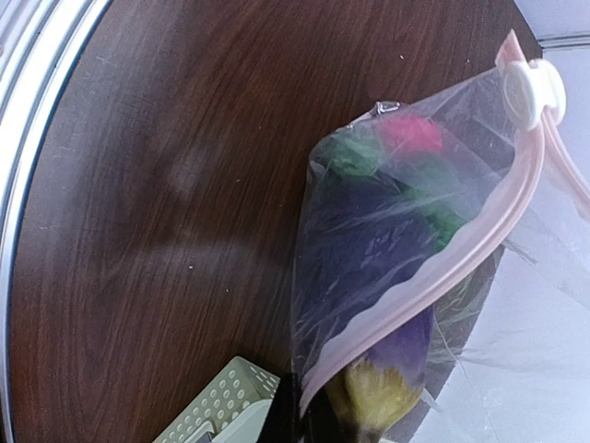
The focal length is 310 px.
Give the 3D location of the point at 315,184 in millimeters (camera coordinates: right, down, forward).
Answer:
(15, -32, 282)

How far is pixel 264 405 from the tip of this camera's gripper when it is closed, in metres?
0.157

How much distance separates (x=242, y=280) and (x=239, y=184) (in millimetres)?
88

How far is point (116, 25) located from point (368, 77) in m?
0.249

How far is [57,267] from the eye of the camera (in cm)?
20.2

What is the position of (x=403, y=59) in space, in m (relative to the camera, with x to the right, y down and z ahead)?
(0.122, -0.188, 0.322)

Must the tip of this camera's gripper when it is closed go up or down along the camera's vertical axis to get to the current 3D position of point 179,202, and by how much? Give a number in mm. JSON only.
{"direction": "up", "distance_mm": 68}

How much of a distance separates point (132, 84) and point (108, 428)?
341mm

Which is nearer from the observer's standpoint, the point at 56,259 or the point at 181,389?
the point at 56,259

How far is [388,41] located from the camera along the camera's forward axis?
12.10 inches

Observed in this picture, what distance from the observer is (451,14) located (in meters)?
0.349

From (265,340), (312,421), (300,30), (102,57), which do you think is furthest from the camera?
(265,340)

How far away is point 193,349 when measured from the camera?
0.272 metres

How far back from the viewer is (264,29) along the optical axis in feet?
0.802

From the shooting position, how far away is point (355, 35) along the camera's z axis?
0.287m

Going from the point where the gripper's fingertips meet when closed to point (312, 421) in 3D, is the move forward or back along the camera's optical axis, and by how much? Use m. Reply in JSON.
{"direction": "back", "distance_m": 0.027}

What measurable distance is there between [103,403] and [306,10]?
0.441 metres

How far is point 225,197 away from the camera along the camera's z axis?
261 millimetres

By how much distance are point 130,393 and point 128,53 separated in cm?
31.1

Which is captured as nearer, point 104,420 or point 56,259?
point 56,259

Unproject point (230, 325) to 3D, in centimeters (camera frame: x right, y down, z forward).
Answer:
(-6.6, 10.2, 28.6)

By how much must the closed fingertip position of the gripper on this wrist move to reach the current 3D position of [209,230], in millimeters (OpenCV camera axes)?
(-78, -45, 168)

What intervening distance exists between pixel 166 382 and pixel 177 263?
0.424ft

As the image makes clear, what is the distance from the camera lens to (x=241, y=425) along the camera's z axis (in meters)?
0.212

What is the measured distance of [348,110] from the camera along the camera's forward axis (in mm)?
300

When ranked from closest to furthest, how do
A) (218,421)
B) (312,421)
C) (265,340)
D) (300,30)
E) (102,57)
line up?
(312,421)
(102,57)
(218,421)
(300,30)
(265,340)
